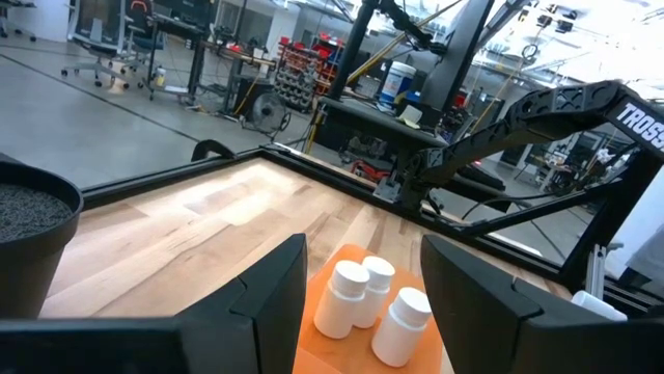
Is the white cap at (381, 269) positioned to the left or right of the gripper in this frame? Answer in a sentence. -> The lateral correction needed for the white cap at (381, 269) is to the right.
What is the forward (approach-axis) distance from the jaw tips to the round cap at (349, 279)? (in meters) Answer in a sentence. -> The along-axis distance from the fingertips to the round cap at (349, 279) works out to 0.174 m.
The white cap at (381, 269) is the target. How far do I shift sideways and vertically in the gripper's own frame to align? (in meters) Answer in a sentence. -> In the tool frame, pointing the fingers straight at the white cap at (381, 269) calls for a shift of 0.038 m right and 0.144 m down.
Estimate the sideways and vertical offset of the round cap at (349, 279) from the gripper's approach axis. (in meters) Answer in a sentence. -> The alignment correction needed for the round cap at (349, 279) in the gripper frame is 0.003 m right and 0.133 m down.
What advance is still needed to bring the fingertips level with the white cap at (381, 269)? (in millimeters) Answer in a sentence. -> Only counting the approach direction, the white cap at (381, 269) is forward of the fingertip plane by 207 mm.
